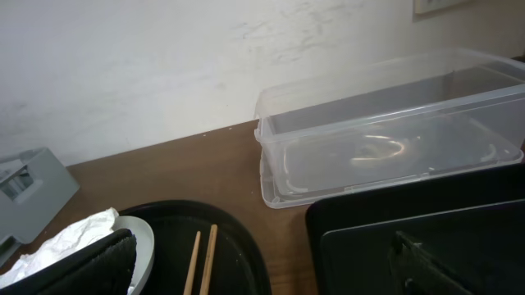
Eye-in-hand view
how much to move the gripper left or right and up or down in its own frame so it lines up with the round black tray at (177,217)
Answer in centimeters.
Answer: Move the gripper 12.0 cm to the left and 18.0 cm down.
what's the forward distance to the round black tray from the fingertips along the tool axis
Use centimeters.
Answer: 23.1 cm in the pointing direction.
